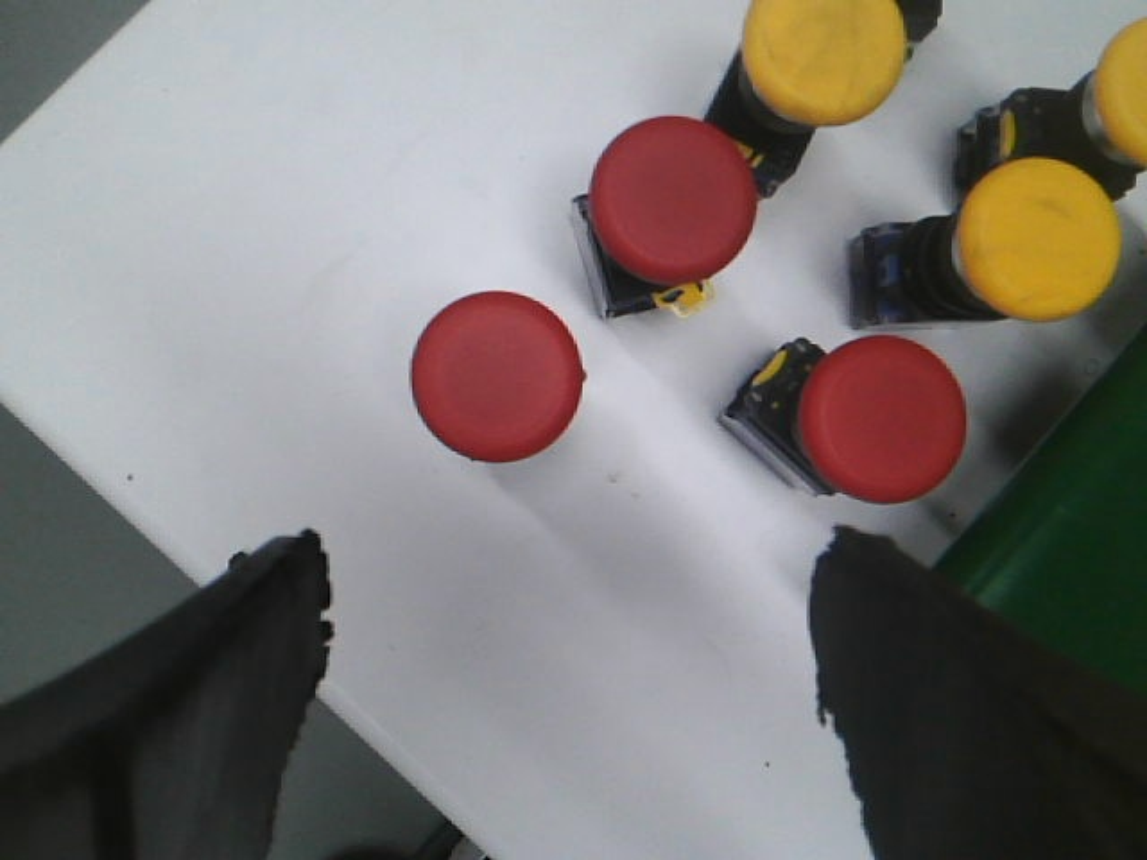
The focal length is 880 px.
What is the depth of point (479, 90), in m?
0.27
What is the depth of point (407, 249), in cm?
27.0
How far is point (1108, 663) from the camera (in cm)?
20.7
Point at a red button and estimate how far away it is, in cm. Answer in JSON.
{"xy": [671, 187], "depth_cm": 19.9}
